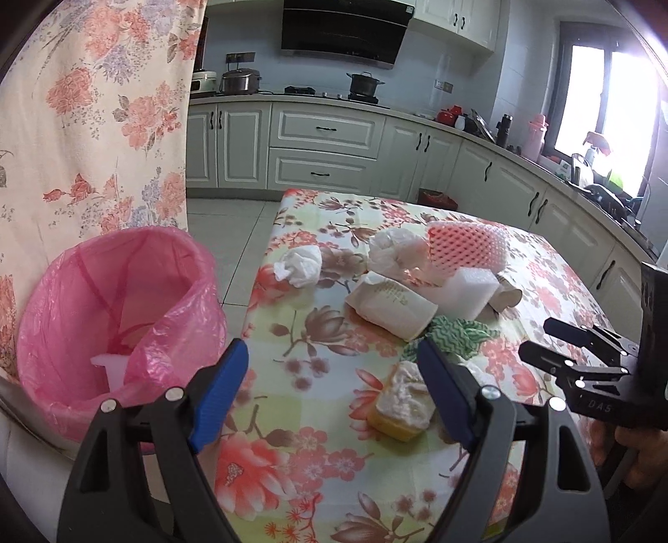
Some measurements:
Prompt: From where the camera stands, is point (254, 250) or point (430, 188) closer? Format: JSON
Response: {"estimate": "point (254, 250)"}

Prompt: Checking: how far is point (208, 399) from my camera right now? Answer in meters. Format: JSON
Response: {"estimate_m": 0.07}

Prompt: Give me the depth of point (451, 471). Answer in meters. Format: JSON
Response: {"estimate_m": 0.16}

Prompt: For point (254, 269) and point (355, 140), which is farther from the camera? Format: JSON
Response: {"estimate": "point (355, 140)"}

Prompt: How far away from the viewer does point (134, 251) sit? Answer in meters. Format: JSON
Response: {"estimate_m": 0.25}

